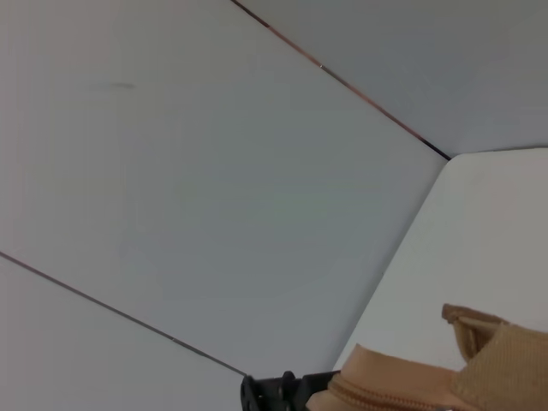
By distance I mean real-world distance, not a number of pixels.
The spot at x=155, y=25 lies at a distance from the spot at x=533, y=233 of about 48.7 cm.
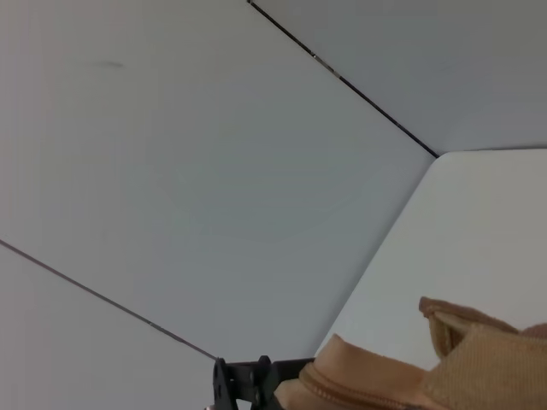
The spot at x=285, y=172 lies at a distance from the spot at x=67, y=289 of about 30.6 cm.
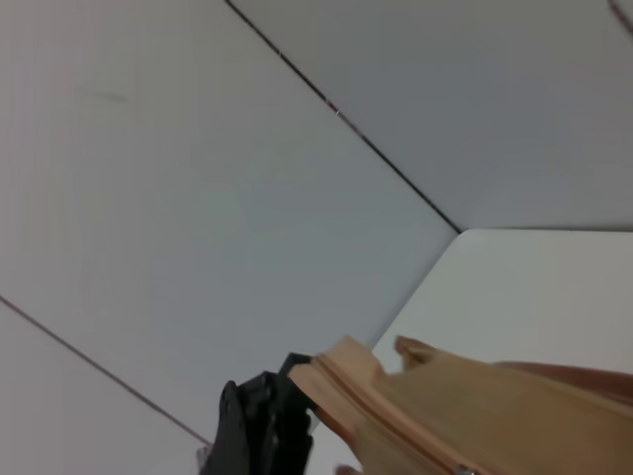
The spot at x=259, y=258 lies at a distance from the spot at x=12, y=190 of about 27.3 cm.
